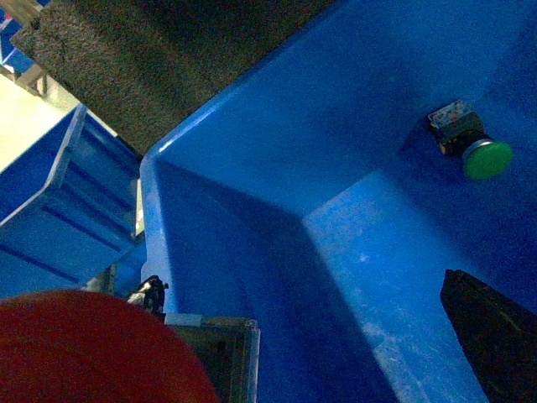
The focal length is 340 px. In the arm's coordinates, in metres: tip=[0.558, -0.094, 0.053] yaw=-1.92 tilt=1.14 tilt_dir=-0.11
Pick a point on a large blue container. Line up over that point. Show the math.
Large blue container: at (308, 209)
Where the gripper would land: (410, 357)
Error right in the picture ≈ -0.073 m
Error up in the picture ≈ 0.152 m
Picture right, in the arm's axes = (cos(yaw), sin(yaw)) = (cos(-1.92), sin(-1.92)) = (-0.342, -0.940)
Picture up, in the arm's axes = (-sin(yaw), cos(yaw)) = (0.940, -0.342)
Move = error right × picture right + error up × picture up = -0.073 × (-0.342, -0.940) + 0.152 × (0.940, -0.342) = (0.168, 0.017) m
Goal = tip + move = (0.558, -0.094) + (0.168, 0.017) = (0.726, -0.077) m
Length of the move = √(0.168² + 0.017²) = 0.169 m
Lined up before the move (within 0.02 m)? 0.169 ≥ 0.02, so no
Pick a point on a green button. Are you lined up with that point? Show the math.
Green button: at (491, 159)
Where the gripper would land: (410, 357)
Error right in the picture ≈ 0.093 m
Error up in the picture ≈ 0.138 m
Picture right, in the arm's axes = (cos(yaw), sin(yaw)) = (cos(-1.92), sin(-1.92)) = (-0.342, -0.940)
Picture up, in the arm's axes = (-sin(yaw), cos(yaw)) = (0.940, -0.342)
Move = error right × picture right + error up × picture up = 0.093 × (-0.342, -0.940) + 0.138 × (0.940, -0.342) = (0.098, -0.135) m
Goal = tip + move = (0.558, -0.094) + (0.098, -0.135) = (0.656, -0.229) m
Length of the move = √(0.098² + (-0.135)²) = 0.167 m
Lined up (within 0.02 m)? 0.167 ≥ 0.02, so no
